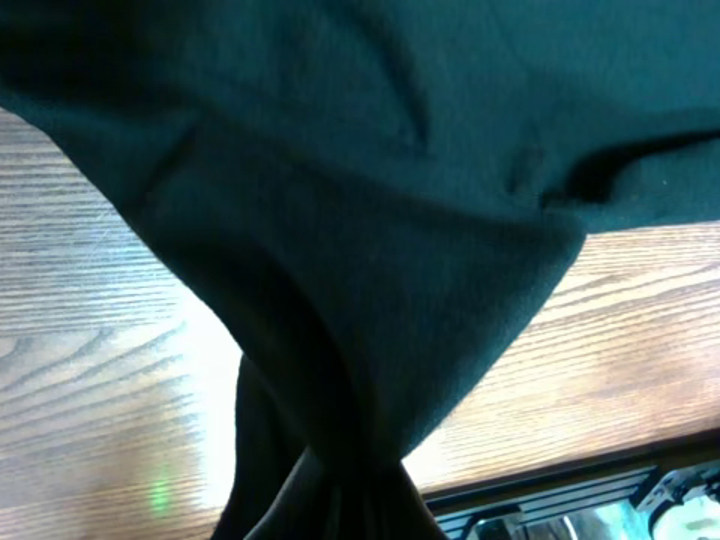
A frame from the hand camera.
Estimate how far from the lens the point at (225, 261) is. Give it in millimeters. 167 mm.
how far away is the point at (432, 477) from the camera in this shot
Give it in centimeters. 36.3 cm.
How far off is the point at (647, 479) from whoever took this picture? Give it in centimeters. 42.6 cm.
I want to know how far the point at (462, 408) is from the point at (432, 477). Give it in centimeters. 8.2 cm.
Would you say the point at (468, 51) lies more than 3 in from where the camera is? Yes.
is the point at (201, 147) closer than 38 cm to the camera Yes.
